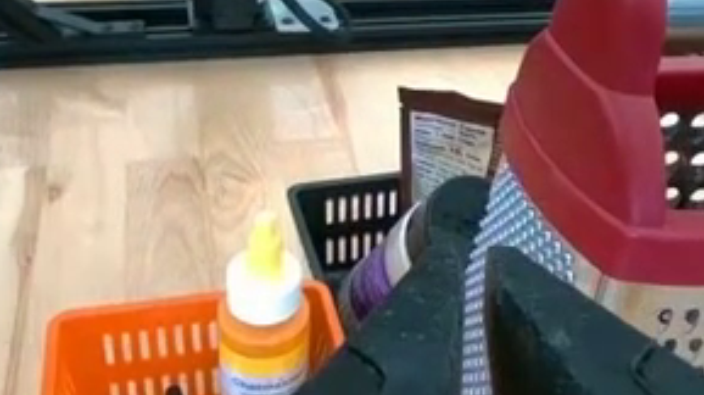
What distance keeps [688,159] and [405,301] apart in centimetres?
21.4

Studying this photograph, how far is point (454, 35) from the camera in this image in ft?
2.132

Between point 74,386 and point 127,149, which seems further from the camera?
point 127,149

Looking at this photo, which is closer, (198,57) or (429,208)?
(429,208)

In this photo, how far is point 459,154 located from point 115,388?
0.176 meters

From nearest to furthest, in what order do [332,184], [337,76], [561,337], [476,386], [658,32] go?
[561,337] → [658,32] → [476,386] → [332,184] → [337,76]

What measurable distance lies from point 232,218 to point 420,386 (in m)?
0.403

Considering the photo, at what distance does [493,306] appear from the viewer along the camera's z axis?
0.095m

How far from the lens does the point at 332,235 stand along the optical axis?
41.5cm

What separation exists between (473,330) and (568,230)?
6.8 centimetres

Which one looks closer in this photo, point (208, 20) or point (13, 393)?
point (13, 393)

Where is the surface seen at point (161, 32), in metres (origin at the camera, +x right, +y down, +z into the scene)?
(-0.144, -0.125, 0.600)

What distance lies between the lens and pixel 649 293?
0.184 m

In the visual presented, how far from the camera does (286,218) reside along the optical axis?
466 mm

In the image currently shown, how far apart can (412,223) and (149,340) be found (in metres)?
0.120

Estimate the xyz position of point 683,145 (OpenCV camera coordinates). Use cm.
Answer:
(11.4, -1.8, 26.5)

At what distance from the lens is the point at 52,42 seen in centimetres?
58.0

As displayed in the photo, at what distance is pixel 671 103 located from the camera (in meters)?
0.245

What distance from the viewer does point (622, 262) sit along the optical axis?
7.08 inches

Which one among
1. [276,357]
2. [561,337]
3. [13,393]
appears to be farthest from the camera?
[13,393]

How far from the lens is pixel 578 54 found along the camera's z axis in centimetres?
18.1

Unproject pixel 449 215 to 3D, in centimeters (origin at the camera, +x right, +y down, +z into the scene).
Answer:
(3.7, 0.7, 30.0)

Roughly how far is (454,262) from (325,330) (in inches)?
9.10
